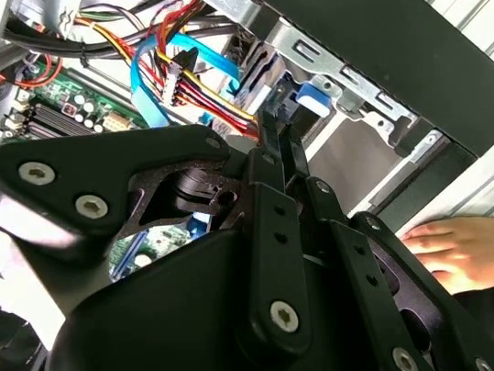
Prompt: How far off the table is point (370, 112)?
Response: approximately 157 mm

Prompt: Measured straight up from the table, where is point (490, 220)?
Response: approximately 0 mm

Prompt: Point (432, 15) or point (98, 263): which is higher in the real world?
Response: point (98, 263)

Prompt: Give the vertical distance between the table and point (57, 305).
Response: approximately 280 mm

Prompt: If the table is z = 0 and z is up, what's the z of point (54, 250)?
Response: approximately 271 mm

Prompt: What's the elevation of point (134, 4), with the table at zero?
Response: approximately 0 mm

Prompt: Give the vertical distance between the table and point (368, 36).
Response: approximately 173 mm

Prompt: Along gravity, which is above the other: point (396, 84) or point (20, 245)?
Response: point (20, 245)

